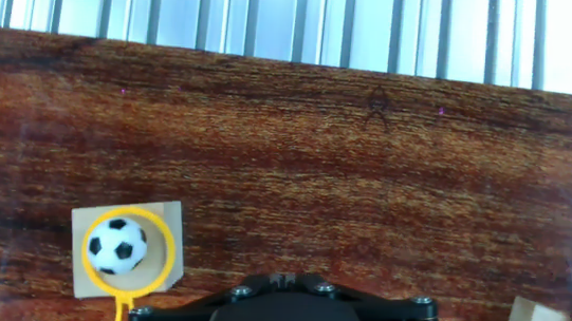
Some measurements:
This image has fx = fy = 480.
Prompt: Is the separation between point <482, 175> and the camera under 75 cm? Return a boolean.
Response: true

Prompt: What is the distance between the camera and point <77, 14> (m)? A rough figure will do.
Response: 0.39 m

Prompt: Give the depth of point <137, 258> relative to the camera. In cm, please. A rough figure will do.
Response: 30 cm

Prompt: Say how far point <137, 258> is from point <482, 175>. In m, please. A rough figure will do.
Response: 0.27 m

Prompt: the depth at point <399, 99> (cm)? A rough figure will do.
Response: 39 cm

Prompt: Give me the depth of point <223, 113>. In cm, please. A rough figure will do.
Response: 39 cm

